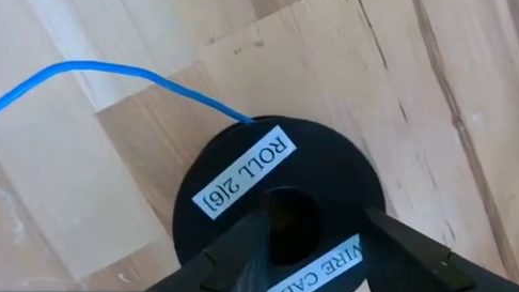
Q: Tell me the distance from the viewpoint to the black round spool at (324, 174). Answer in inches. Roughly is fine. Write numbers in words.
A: Four inches
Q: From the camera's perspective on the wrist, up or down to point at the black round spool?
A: Up
